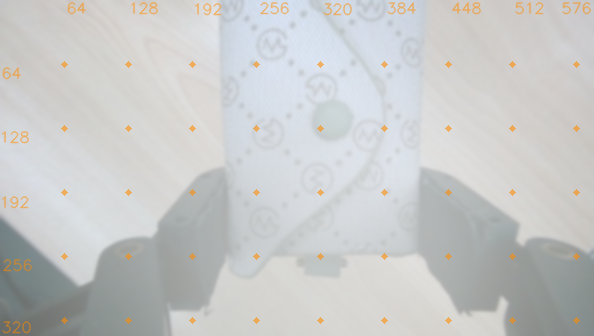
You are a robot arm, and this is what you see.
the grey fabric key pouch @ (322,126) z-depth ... 8 cm
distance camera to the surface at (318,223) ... 9 cm
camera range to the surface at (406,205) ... 9 cm
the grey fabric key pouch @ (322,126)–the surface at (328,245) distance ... 3 cm
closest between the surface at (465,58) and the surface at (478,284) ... the surface at (478,284)
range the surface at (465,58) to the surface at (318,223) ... 17 cm
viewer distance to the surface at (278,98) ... 8 cm
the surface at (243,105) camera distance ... 8 cm
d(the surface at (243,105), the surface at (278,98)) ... 1 cm
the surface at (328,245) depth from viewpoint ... 9 cm
